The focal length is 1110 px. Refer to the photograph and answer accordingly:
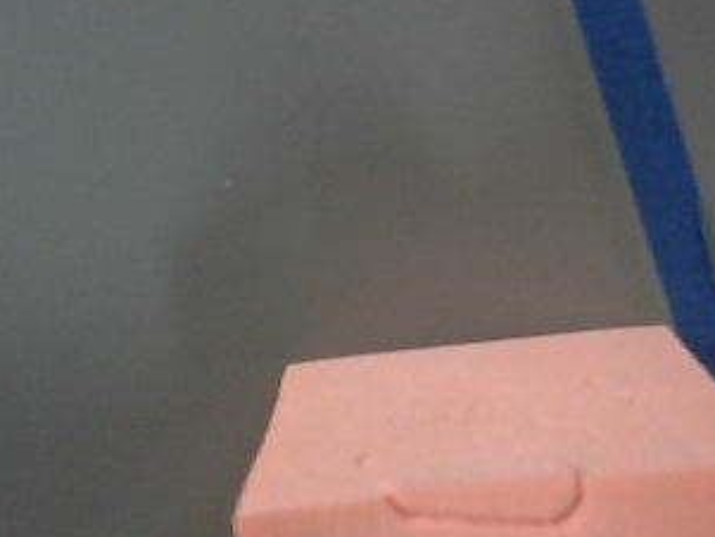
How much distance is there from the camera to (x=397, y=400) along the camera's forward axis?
152 mm

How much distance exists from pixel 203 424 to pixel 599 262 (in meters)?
0.07

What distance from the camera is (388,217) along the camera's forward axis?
6.90 inches

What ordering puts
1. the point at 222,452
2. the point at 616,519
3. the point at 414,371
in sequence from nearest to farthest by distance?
the point at 616,519
the point at 414,371
the point at 222,452

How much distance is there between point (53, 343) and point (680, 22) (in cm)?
11.0

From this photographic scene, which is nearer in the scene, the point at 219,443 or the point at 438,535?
the point at 438,535

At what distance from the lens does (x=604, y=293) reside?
176mm

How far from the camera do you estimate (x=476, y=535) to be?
12.0cm

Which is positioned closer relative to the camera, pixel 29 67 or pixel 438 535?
pixel 438 535

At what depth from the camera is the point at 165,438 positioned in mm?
185

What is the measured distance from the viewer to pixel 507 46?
6.65 inches

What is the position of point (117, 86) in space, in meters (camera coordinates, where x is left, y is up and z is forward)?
(0.036, 0.028, 0.173)

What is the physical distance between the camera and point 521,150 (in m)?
0.17

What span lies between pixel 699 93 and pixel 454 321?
0.05 metres

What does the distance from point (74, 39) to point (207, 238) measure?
0.117 feet

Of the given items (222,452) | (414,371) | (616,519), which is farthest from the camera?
(222,452)

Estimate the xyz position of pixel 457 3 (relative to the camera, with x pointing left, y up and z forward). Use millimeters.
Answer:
(-15, 40, 168)

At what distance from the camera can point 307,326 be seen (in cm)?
18.0

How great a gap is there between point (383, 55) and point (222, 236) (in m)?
0.04

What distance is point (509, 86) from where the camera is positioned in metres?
0.17

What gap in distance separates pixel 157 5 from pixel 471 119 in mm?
50

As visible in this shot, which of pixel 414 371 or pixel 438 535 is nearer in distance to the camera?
pixel 438 535

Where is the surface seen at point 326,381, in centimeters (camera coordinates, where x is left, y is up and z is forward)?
(0.5, -1.7, 16.8)
